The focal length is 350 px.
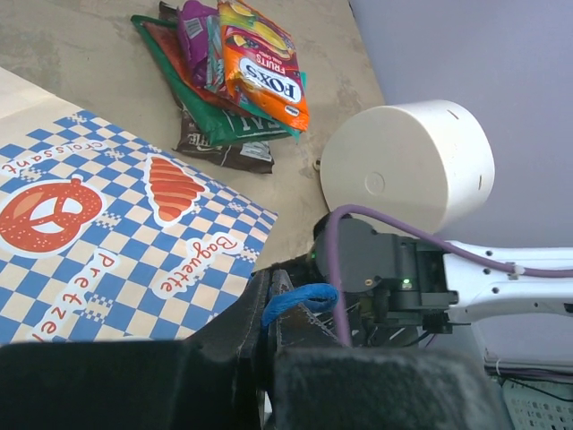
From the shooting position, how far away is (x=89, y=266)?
0.638 ft

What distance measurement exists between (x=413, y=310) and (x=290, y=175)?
372 millimetres

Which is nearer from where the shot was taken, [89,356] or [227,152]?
[89,356]

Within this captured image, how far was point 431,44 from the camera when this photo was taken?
0.824 meters

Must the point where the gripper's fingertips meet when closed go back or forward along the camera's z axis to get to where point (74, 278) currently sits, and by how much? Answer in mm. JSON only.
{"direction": "forward", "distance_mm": 43}

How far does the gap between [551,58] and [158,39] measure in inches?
28.24

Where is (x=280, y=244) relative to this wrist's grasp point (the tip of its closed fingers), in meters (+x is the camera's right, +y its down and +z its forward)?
(-0.009, 0.018, 0.429)

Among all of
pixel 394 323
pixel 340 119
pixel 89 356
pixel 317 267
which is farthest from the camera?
pixel 340 119

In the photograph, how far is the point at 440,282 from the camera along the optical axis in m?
0.315

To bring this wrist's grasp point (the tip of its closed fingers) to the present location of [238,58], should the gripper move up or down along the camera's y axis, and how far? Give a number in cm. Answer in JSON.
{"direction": "up", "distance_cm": 20.8}

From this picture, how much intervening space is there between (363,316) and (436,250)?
9.2 centimetres

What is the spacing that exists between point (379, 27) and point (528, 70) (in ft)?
1.276

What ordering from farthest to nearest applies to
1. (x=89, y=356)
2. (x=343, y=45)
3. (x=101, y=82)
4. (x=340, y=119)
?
(x=343, y=45) → (x=340, y=119) → (x=101, y=82) → (x=89, y=356)

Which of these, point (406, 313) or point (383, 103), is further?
point (383, 103)

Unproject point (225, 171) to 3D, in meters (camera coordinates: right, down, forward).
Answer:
(-0.103, -0.073, 0.547)

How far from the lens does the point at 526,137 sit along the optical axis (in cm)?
71.9

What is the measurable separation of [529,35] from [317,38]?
429mm

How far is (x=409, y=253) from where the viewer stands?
1.042 feet

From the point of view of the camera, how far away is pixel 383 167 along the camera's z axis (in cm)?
53.0

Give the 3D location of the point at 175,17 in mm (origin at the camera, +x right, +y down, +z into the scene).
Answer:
(-182, -315, 541)

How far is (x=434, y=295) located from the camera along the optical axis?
306 mm

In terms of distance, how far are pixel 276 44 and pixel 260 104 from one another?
91 mm

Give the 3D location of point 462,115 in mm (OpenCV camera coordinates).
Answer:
(274, -165, 552)

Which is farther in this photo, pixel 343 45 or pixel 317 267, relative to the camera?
pixel 343 45

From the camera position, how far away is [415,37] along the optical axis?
847mm

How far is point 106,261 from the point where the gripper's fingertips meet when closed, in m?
0.108

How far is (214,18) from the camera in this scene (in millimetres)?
452
